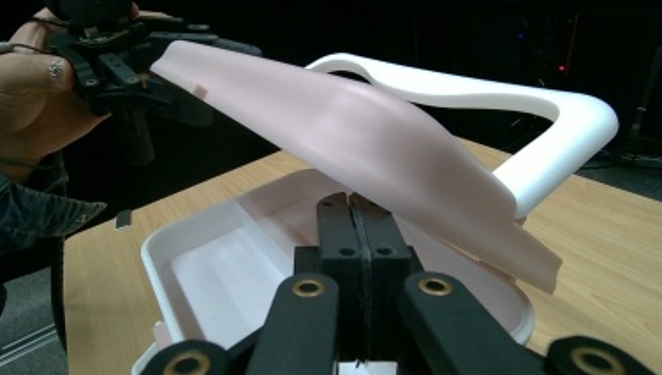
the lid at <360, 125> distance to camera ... 8.7 centimetres.
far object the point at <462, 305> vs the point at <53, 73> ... The point at <53, 73>.
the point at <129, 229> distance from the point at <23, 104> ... 30.7 centimetres.
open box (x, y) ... <210, 250>
